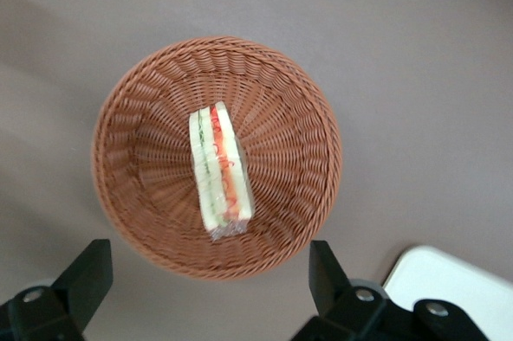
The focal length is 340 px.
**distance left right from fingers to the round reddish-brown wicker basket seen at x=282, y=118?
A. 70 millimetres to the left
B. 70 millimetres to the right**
B

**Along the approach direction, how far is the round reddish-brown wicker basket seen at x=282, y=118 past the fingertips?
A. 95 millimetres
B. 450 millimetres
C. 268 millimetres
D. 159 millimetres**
C

